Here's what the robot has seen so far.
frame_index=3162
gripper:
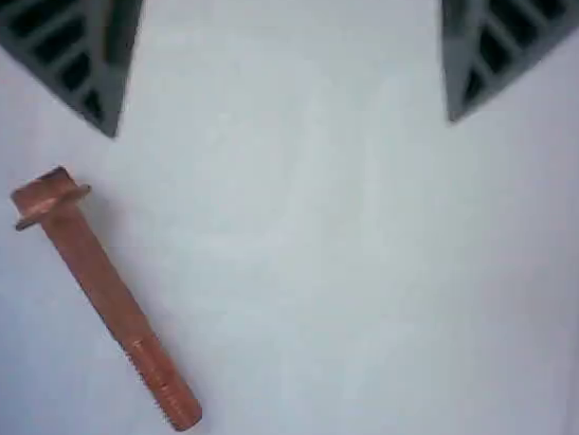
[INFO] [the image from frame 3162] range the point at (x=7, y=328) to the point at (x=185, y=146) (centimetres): 15
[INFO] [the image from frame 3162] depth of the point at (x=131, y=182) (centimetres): 29
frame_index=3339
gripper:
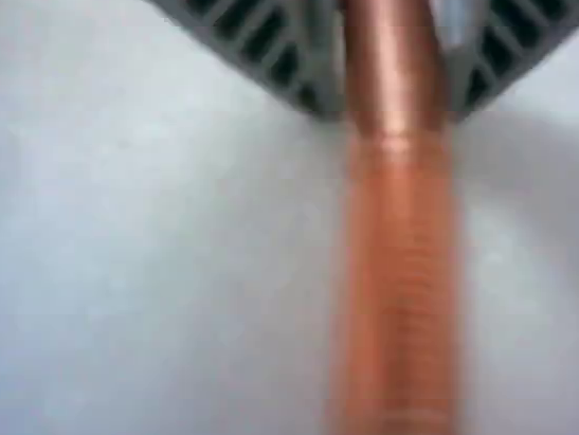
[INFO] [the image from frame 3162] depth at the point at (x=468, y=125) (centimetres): 31
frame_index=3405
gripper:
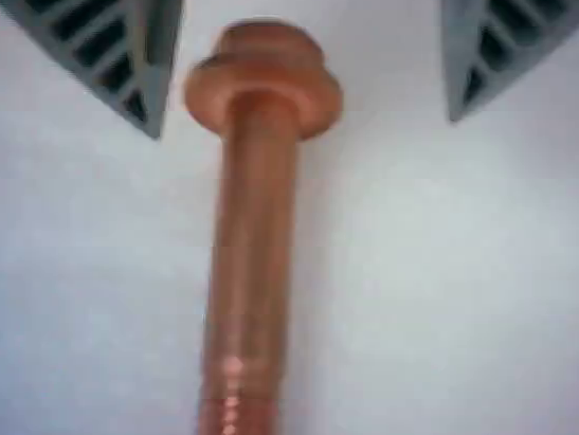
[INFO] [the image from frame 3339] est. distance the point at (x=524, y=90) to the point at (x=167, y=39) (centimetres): 9
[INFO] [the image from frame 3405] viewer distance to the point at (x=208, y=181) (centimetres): 18
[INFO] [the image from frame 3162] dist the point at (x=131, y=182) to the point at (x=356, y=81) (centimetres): 16
